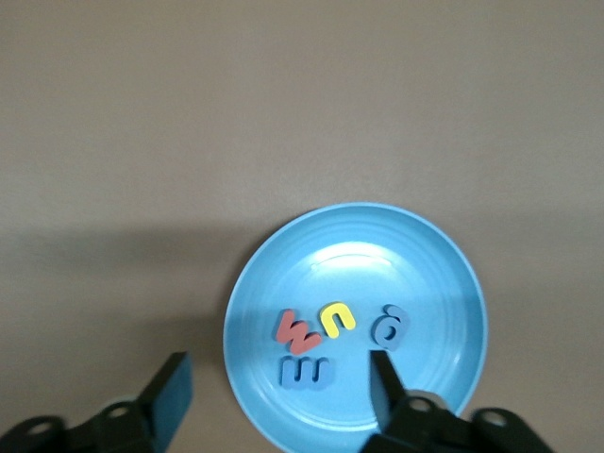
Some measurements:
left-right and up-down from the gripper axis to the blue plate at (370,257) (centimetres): right by 6.4, up by 2.2
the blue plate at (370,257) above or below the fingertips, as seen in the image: above
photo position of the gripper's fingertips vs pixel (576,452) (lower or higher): higher
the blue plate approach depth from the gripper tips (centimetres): 12.6
